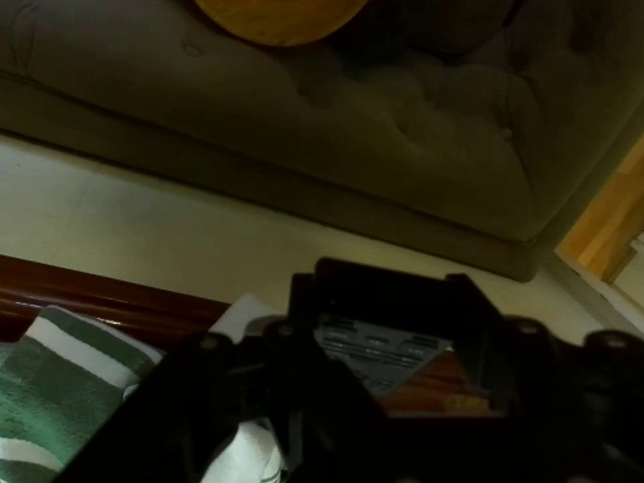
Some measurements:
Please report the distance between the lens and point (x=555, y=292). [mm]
923 millimeters
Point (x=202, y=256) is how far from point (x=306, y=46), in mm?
364 millimeters
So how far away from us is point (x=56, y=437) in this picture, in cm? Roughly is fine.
25 centimeters
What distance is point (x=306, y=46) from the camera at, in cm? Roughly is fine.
73 centimeters
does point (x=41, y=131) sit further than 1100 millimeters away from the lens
no
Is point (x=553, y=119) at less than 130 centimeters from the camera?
yes
